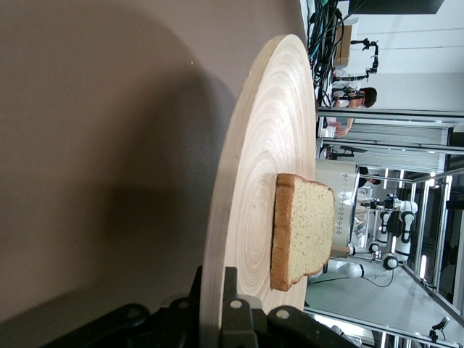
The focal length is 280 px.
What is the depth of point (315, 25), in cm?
84.6
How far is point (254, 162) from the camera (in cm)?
21.0
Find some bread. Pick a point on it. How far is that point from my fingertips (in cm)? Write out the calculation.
Where the fingertips would meet: at (216, 283), depth ≈ 16.4 cm
Bread: at (305, 203), depth ≈ 28.6 cm
Forward = object depth - fingertip depth = 28.6 - 16.4 = 12.2 cm
Right of the fingertips ≈ 8.3 cm
Down from the fingertips ≈ -3.6 cm
Total distance = √(forward² + right² + down²) = √(12.2² + 8.3² + (-3.6)²) = 15.2 cm
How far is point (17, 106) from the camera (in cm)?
10.9
